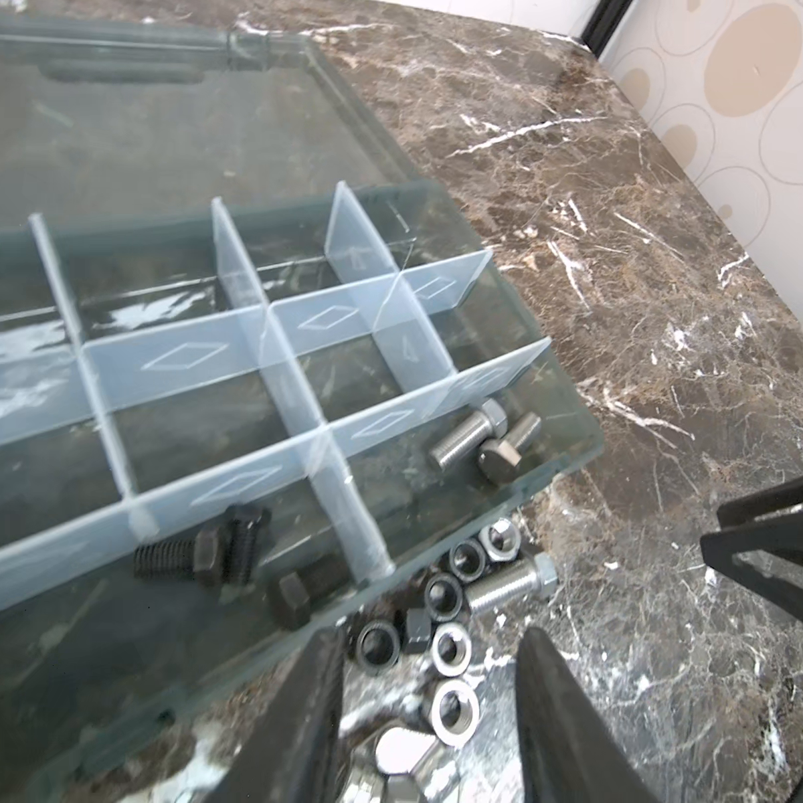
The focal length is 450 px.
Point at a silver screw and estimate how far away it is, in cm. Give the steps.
Position in the image: (484, 425)
Endpoints: (433, 461), (504, 411)
Size in pixels = √((504 − 433)² + (461 − 411)²) = 87 px
True size ≈ 5.0 cm
Depth = focal length × true size / size in pixels = 450 × 5.0 / 87 = 25.9 cm
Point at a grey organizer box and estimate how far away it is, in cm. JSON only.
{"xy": [60, 383], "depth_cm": 18.1}
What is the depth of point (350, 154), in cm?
35.8
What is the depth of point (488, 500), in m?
0.266
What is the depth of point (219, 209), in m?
0.219
